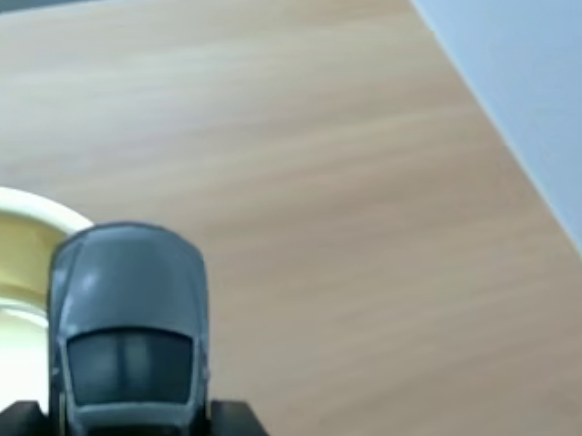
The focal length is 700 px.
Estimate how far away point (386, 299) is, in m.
0.368
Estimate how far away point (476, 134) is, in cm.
43.3
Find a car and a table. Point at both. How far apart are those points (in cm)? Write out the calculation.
Car: pixel (128, 323), depth ≈ 11.0 cm
Table: pixel (348, 215), depth ≈ 39.4 cm
Gap in the image plane ≈ 9.5 cm
Depth gap = 39.4 − 11.0 = 28.4 cm
Straight-line distance = √(gap in the image plane² + depth gap²) = √(9.5² + 28.4²) = 29.9 cm
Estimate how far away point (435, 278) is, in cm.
37.7
